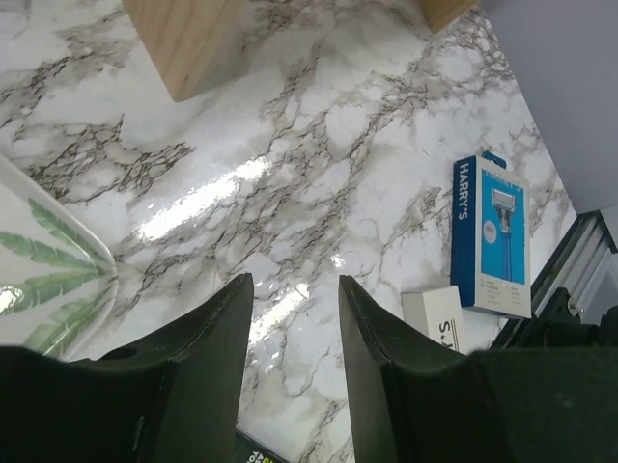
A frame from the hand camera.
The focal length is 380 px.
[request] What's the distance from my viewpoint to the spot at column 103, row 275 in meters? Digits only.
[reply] 0.261
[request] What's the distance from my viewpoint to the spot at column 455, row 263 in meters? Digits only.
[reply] 0.456
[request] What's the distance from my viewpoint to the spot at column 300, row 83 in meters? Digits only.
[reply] 0.384
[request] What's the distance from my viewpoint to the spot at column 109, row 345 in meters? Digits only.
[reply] 0.262
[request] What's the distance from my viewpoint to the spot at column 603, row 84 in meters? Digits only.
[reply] 0.583
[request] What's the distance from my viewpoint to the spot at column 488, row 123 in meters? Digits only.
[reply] 0.555
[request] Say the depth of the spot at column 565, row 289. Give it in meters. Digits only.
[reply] 0.590
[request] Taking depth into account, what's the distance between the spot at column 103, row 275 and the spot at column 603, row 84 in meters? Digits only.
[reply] 0.730
